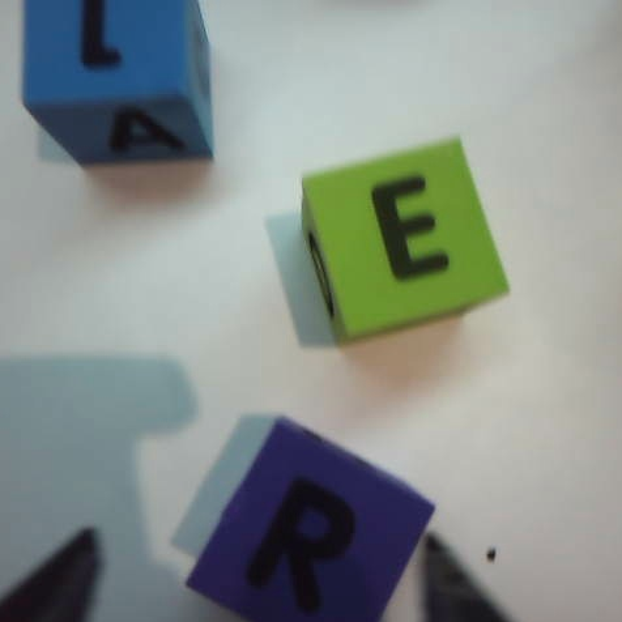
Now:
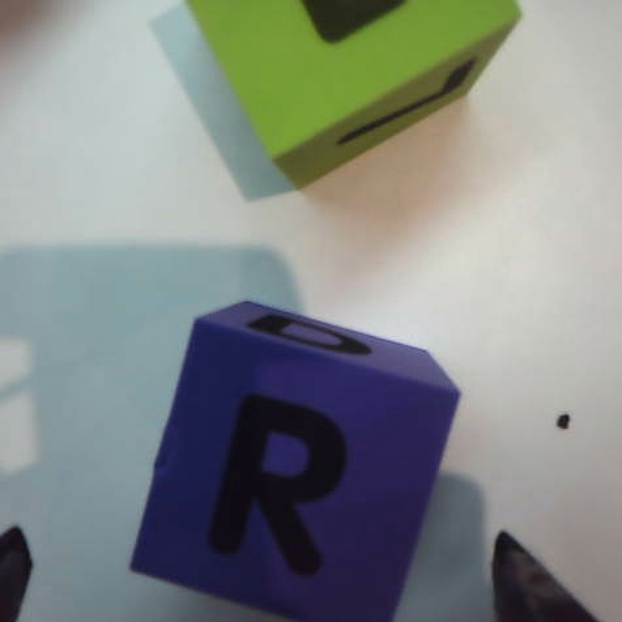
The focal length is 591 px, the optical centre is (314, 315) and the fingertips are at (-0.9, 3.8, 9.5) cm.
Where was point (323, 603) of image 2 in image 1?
out of view
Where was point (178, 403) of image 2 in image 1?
[251, 473]
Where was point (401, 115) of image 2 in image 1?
[421, 321]
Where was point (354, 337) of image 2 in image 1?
[360, 458]
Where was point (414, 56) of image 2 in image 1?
[444, 299]
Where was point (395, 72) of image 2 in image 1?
[431, 305]
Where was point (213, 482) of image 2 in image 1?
[259, 534]
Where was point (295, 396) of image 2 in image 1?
[328, 486]
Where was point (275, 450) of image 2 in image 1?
[306, 520]
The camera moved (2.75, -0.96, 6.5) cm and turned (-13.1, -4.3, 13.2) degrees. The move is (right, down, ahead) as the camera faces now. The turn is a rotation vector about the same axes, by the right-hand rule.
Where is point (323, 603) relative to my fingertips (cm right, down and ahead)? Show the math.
Same point in image 1: out of view, so can't triangulate
Estimated depth ≈ 11.4 cm
Right of the camera = (x - centre x) · depth / focal length = (323 - 314) · 11.4 / 591 = 0.2 cm
Down from the camera = (y - centre y) · depth / focal length = (603 - 315) · 11.4 / 591 = 5.6 cm
Offset = (right, down, depth) - fingertips = (0.2, 5.6, 11.4) - (-0.9, 3.8, 9.5) = (1.1, 1.8, 1.9) cm
Would the fingertips close on that exact spot? no
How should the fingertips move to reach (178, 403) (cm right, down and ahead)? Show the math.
Same point in image 1: (251, 473)
Lens distortion: small
With the camera's turn undone = (251, 473) rotated by (13.1, 4.3, -13.2) degrees = (318, 340)
Disparity in x = 318 - 178 = 140 px
Pixels from centre = 318 - 314 = 4 px
Depth = (focal length · move right - pixels from centre · move ahead) / disparity = (591 · 2.75 - 4 · 6.5) / 140 = (1625.25 - 26) / 140 = 1599.25 / 140 = 11.4 cm
Right of the camera = (x - centre x) · depth / focal length = (178 - 314) · 11.4 / 591 = -2.6 cm
Down from the camera = (y - centre y) · depth / focal length = (403 - 315) · 11.4 / 591 = 1.7 cm
Offset = (right, down, depth) - fingertips = (-2.6, 1.7, 11.4) - (-0.9, 3.8, 9.5) = (-1.7, -2.1, 1.9) cm
Would the fingertips close on that exact spot? no
